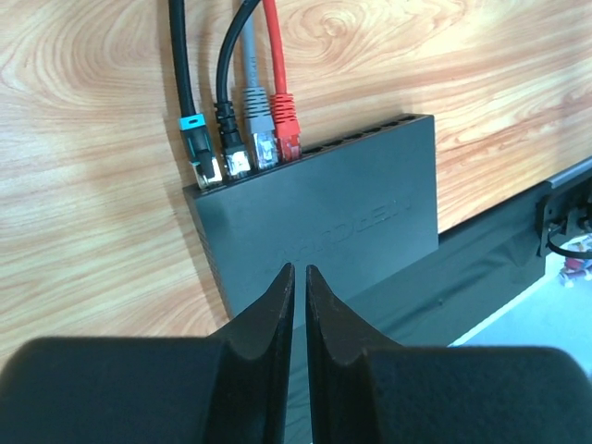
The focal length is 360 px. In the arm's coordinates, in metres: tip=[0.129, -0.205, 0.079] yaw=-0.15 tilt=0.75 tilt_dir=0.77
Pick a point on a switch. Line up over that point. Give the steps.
Switch: pixel (324, 222)
Spot straight below the gripper: (255, 241)
Gap right in the picture ~ 0.043 m
Gap up in the picture ~ 0.004 m
Picture right, in the arm's axes = (cos(yaw), sin(yaw)) = (cos(-0.15), sin(-0.15)) = (0.989, -0.149)
Picture up, in the arm's axes = (-sin(yaw), cos(yaw)) = (0.149, 0.989)
Move = gap right * picture right + gap up * picture up = 0.043 * (0.989, -0.149) + 0.004 * (0.149, 0.989) = (0.043, -0.002) m
Target = tip + move = (0.129, -0.205) + (0.043, -0.002) = (0.172, -0.207) m
Distance to move = sqrt(0.043**2 + (-0.002)**2) = 0.043 m
Lined up already (within 0.02 m)? 0.043 >= 0.02, so no
